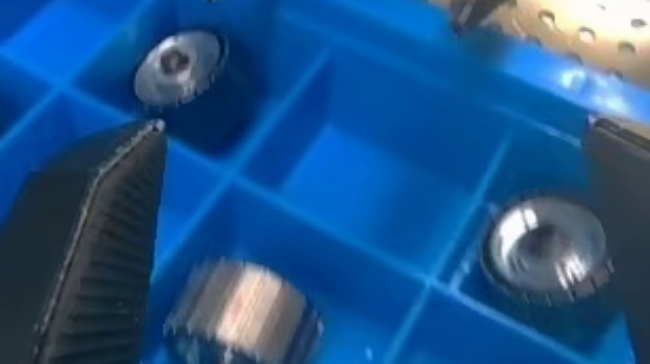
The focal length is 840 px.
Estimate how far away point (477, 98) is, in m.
0.220
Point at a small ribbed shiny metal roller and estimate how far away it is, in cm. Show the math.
Position in the image: (244, 329)
Endpoints: (181, 297), (308, 360)
Span in the image = sqrt((308 - 181)**2 + (360 - 297)**2) = 142 px
Real span ~ 3.3 cm
Depth = focal length * real span / span in the image = 840 * 3.3 / 142 = 19.5 cm
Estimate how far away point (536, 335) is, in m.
0.186
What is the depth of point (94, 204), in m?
0.078
